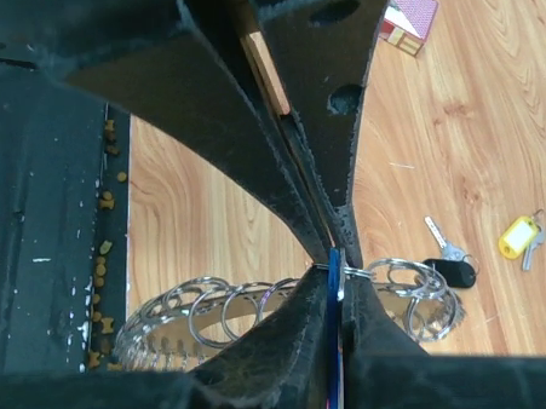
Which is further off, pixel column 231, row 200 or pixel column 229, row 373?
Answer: Pixel column 231, row 200
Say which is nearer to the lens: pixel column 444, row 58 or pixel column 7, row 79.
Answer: Pixel column 7, row 79
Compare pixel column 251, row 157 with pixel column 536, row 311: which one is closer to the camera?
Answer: Pixel column 251, row 157
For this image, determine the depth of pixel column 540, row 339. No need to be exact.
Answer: 38 cm
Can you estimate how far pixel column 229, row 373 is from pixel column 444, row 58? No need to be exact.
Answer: 48 cm
